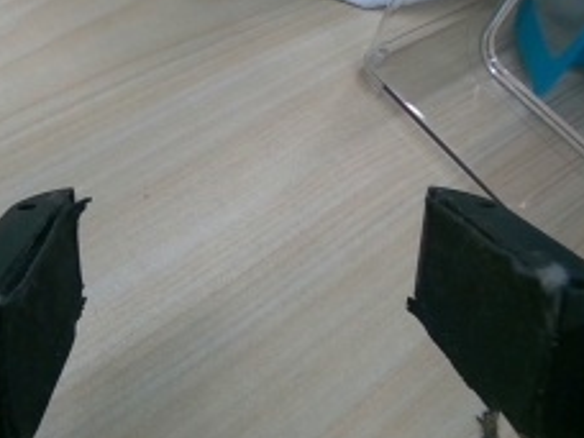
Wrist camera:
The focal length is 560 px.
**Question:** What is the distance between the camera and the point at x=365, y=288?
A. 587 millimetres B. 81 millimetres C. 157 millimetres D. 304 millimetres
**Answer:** C

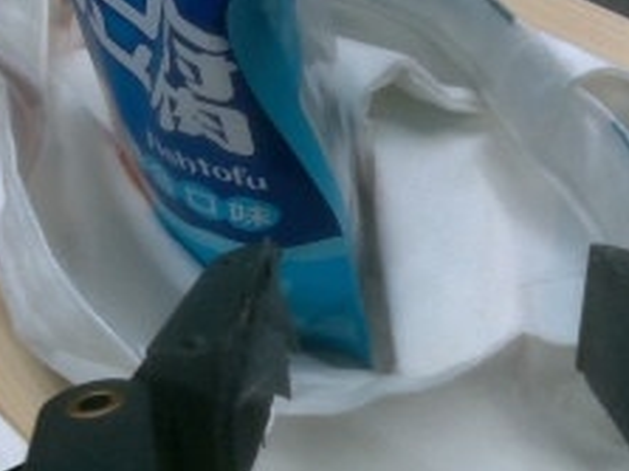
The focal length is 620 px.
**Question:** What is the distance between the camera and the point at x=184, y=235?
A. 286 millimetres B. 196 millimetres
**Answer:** B

